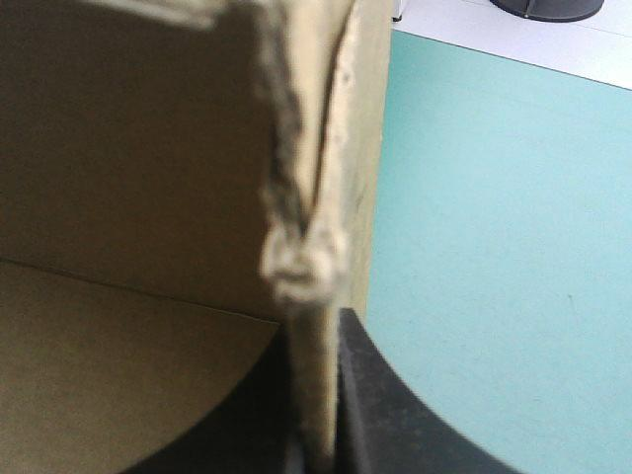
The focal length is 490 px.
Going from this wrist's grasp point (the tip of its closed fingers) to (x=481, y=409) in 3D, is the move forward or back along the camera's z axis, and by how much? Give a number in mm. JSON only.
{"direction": "forward", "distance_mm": 123}

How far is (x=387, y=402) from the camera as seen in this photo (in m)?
0.078

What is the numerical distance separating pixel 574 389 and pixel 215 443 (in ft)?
0.798

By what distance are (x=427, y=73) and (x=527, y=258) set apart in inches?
7.37

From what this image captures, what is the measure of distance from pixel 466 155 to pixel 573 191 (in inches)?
2.88

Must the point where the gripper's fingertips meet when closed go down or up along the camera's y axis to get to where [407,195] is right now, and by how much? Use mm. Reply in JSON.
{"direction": "up", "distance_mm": 45}

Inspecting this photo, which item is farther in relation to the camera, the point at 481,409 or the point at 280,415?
the point at 481,409

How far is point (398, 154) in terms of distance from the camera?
354mm

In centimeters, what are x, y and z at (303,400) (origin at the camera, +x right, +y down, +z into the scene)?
(-0.2, 3.0, 8.0)

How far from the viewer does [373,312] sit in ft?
0.907

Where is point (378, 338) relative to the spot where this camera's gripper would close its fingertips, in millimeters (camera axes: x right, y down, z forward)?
(33, 36, 145)

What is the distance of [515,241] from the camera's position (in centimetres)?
30.6

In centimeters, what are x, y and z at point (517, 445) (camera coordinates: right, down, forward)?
(9.7, 11.1, 23.5)

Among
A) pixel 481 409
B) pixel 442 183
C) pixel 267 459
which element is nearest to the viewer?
pixel 267 459

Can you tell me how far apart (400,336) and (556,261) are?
0.363 feet

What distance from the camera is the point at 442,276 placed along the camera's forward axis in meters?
0.291

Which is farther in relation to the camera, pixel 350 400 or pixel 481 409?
pixel 481 409

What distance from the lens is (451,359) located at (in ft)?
0.854

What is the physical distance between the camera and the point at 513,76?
408mm

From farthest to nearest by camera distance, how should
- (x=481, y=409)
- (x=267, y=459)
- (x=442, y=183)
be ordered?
(x=442, y=183)
(x=481, y=409)
(x=267, y=459)

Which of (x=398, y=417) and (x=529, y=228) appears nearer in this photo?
(x=398, y=417)

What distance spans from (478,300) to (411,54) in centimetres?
23.9

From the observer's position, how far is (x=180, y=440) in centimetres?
6.6

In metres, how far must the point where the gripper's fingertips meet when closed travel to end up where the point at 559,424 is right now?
0.182

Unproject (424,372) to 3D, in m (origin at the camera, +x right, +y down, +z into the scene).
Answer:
(0.057, 0.083, 0.256)

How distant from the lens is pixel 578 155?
0.351 metres
